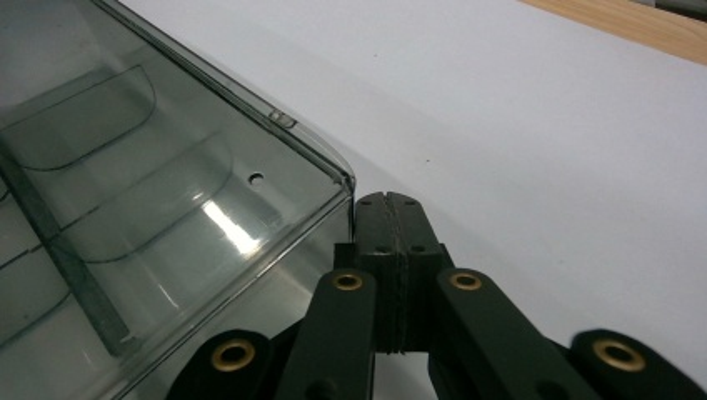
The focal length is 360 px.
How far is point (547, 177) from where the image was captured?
141mm

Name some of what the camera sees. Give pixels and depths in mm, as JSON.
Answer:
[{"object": "box wall", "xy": [167, 207], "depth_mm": 129}]

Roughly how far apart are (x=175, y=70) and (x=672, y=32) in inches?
12.14

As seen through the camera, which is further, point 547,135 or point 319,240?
point 547,135

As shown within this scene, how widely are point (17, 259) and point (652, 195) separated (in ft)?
0.714

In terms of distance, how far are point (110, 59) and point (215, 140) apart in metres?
0.101

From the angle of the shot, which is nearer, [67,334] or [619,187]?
[67,334]

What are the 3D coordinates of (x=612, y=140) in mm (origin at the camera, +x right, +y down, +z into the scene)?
(110, -25, 152)

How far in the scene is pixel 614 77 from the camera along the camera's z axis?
0.582ft

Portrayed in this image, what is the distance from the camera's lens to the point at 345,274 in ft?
0.233

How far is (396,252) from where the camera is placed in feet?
0.250

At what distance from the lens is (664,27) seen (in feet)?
0.783

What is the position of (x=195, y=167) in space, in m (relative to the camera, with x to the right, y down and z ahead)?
(-0.064, -0.013, 0.148)

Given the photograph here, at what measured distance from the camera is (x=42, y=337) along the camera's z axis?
0.304 ft

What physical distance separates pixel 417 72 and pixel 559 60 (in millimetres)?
75

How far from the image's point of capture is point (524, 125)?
0.159 m

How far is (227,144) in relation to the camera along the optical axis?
6.28 inches

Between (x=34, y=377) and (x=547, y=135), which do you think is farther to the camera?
(x=547, y=135)
